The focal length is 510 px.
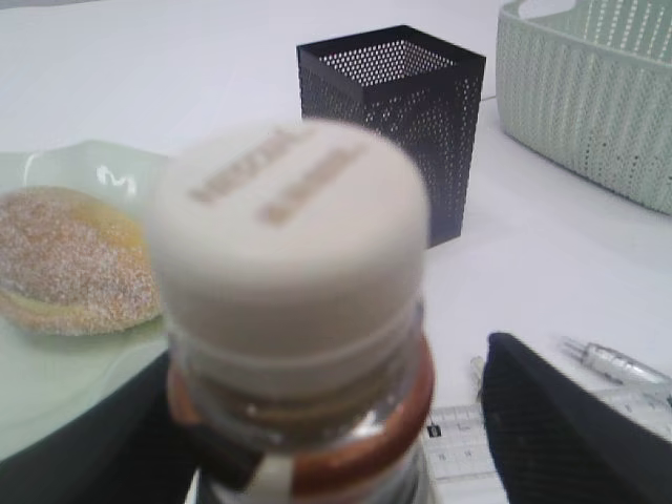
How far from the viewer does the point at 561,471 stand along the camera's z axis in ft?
0.27

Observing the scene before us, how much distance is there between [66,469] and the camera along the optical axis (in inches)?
2.69

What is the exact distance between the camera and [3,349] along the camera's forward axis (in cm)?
25.2

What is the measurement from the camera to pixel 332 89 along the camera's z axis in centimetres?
25.1

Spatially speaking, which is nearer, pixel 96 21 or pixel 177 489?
pixel 177 489

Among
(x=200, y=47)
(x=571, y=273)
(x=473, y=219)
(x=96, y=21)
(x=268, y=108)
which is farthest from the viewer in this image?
(x=96, y=21)

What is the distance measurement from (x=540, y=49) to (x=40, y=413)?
354 mm

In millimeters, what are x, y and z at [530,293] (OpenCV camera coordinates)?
(103, 31, 277)

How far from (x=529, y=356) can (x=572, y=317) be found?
177mm

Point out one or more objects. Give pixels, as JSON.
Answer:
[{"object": "bottle", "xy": [290, 232]}]

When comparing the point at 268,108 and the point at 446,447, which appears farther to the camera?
the point at 268,108

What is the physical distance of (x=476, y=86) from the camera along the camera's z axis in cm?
25.4

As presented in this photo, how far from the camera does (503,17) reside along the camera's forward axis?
0.38 metres

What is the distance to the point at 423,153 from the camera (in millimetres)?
263

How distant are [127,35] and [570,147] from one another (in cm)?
56.4

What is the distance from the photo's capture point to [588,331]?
0.26 meters

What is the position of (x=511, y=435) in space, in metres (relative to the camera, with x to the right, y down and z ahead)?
(0.034, 0.039, 0.102)

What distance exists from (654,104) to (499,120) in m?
0.16
